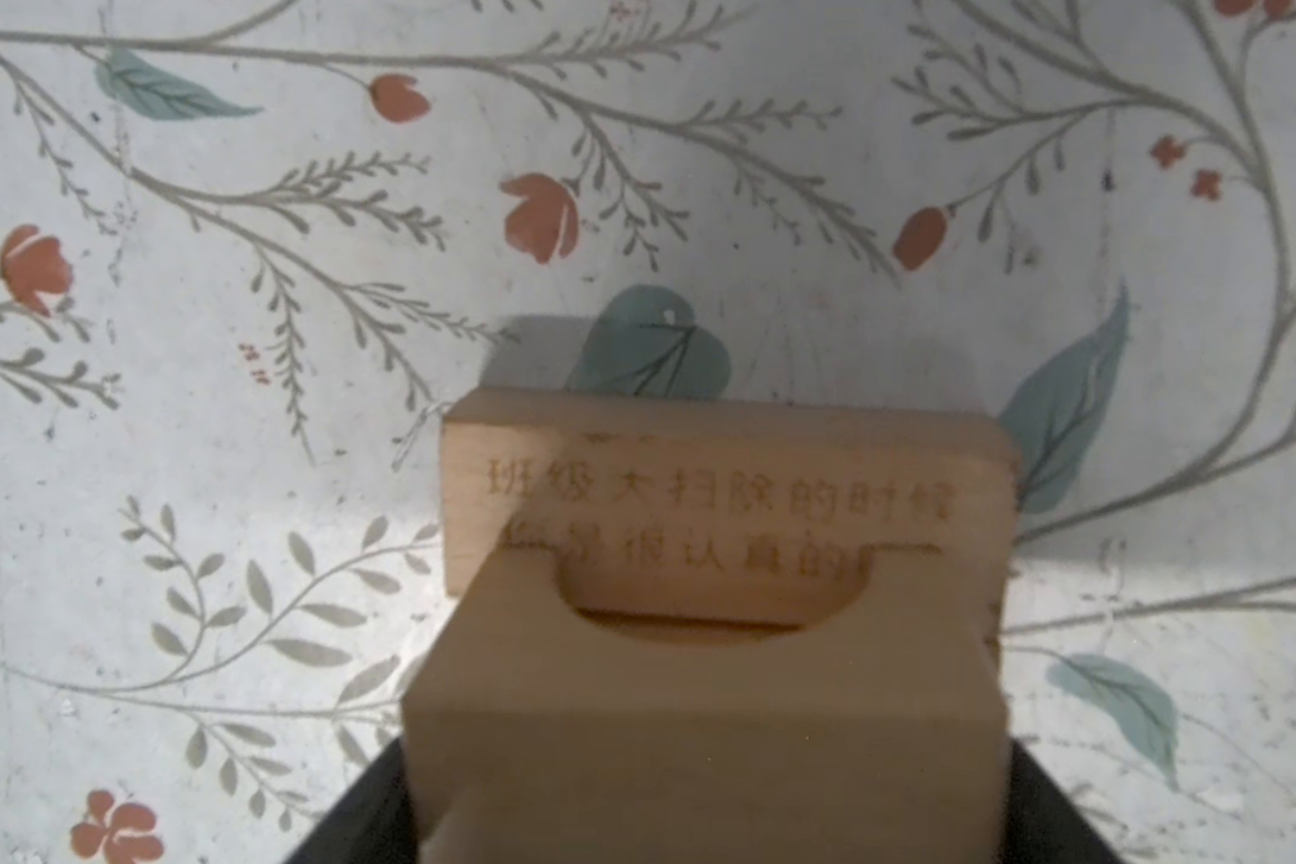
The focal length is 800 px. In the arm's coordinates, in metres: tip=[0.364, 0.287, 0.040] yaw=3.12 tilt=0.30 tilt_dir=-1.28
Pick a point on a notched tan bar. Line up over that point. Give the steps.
Notched tan bar: at (709, 737)
Where the gripper would land: (701, 779)
Gap right in the picture ≈ 0.003 m
Gap up in the picture ≈ 0.017 m
Picture right, in the arm's axes = (cos(yaw), sin(yaw)) = (cos(3.12), sin(3.12)) = (-1.000, 0.022)
Picture up, in the arm's axes = (-sin(yaw), cos(yaw)) = (-0.022, -1.000)
Move = gap right × picture right + gap up × picture up = 0.003 × (-1.000, 0.022) + 0.017 × (-0.022, -1.000) = (-0.003, -0.017) m
Goal = tip + move = (0.364, 0.287) + (-0.003, -0.017) = (0.361, 0.270) m
Length of the move = √((-0.003)² + (-0.017)²) = 0.017 m
Lined up to begin with (within 0.02 m)? 0.017 < 0.02, so yes
